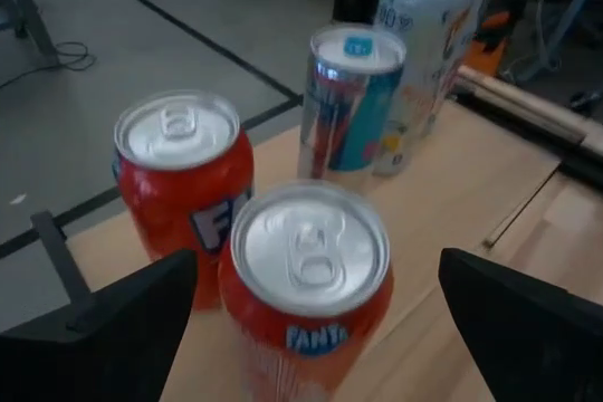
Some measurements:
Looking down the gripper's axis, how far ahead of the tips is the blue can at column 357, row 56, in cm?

10.9 cm

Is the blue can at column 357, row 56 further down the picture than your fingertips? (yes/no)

No

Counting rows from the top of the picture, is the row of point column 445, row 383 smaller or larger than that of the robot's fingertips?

Larger

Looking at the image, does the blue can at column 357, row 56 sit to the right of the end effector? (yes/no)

Yes

